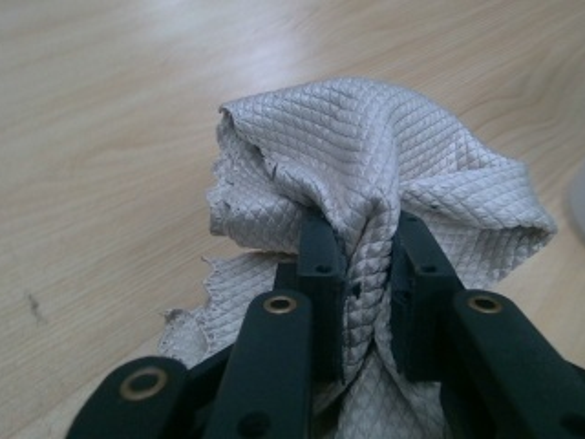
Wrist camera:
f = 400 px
Q: I wonder if the cloth at pixel (x=370, y=154) is further away from the camera than pixel (x=287, y=315). (yes/no)
A: Yes
Q: Along the viewing direction, how far away is pixel (x=21, y=335)?
A: About 15.6 centimeters.
Q: distance camera pixel (x=123, y=306)
A: Somewhere near 16.3 centimeters.
Q: What depth would a depth sensor at the camera report for pixel (x=578, y=70)?
A: Depth: 26.3 centimeters.
